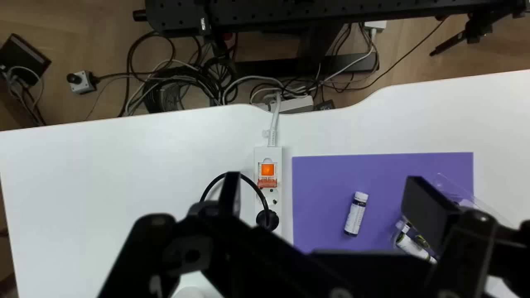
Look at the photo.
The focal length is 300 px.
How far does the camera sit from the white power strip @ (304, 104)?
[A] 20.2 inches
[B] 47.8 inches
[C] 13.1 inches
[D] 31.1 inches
[B] 47.8 inches
